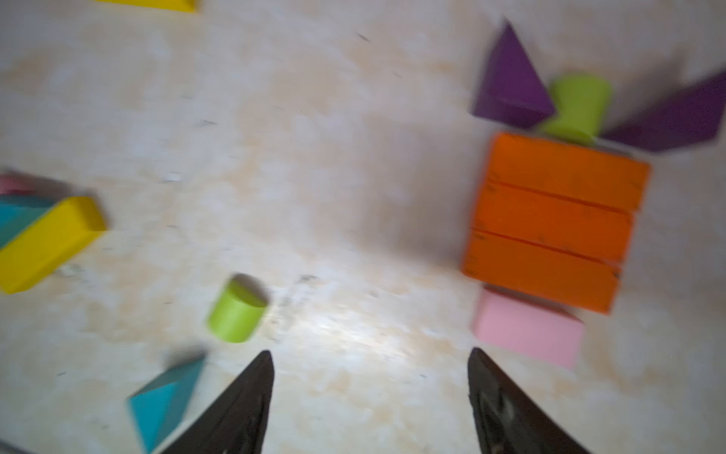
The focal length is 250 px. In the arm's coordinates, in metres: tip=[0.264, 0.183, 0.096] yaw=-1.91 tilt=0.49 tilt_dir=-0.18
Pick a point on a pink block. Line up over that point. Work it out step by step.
Pink block: at (538, 331)
Going straight down, the gripper lands at: (375, 302)
Error right in the picture ≈ 0.105 m
Error up in the picture ≈ -0.011 m
Picture right, in the arm's axes = (cos(yaw), sin(yaw)) = (cos(-1.91), sin(-1.91)) = (-0.333, -0.943)
Picture up, in the arm's axes = (-sin(yaw), cos(yaw)) = (0.943, -0.333)
Move = error right × picture right + error up × picture up = 0.105 × (-0.333, -0.943) + (-0.011) × (0.943, -0.333) = (-0.045, -0.095) m
New position = tip + move = (0.264, 0.183) + (-0.045, -0.095) = (0.219, 0.088) m
Length of the move = √((-0.045)² + (-0.095)²) = 0.105 m
Lined up to begin with (within 0.02 m)? 0.105 ≥ 0.02, so no
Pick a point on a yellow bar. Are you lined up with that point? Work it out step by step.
Yellow bar: at (72, 224)
Going straight down, the gripper lands at: (375, 302)
Error right in the picture ≈ -0.227 m
Error up in the picture ≈ 0.050 m
Picture right, in the arm's axes = (cos(yaw), sin(yaw)) = (cos(-1.91), sin(-1.91)) = (-0.333, -0.943)
Picture up, in the arm's axes = (-sin(yaw), cos(yaw)) = (0.943, -0.333)
Move = error right × picture right + error up × picture up = -0.227 × (-0.333, -0.943) + 0.050 × (0.943, -0.333) = (0.123, 0.197) m
New position = tip + move = (0.264, 0.183) + (0.123, 0.197) = (0.387, 0.380) m
Length of the move = √(0.123² + 0.197²) = 0.232 m
Lined up (within 0.02 m)? 0.232 ≥ 0.02, so no
